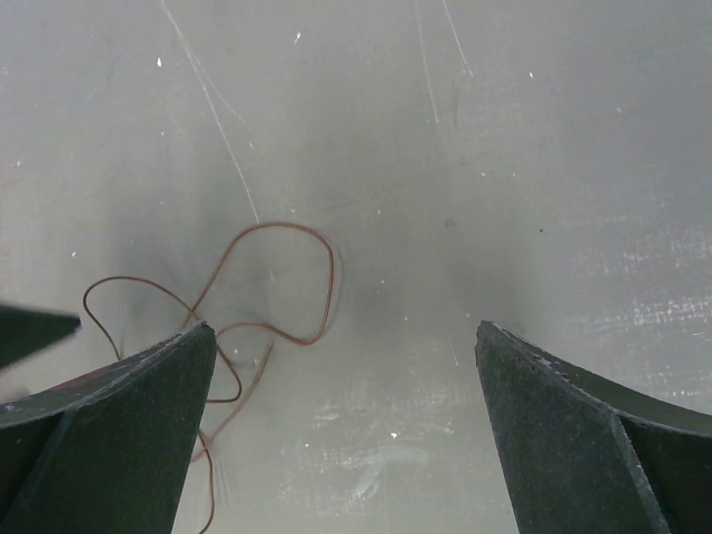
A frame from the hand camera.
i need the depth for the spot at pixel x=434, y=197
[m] 0.230 m.
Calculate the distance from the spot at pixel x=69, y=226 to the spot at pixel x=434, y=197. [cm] 28.9 cm.
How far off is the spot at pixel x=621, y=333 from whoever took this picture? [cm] 19.6 cm.
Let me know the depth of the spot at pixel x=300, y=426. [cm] 25.8 cm.
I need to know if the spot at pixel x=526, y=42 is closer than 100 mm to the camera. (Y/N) N.
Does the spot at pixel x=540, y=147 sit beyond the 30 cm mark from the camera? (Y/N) N.
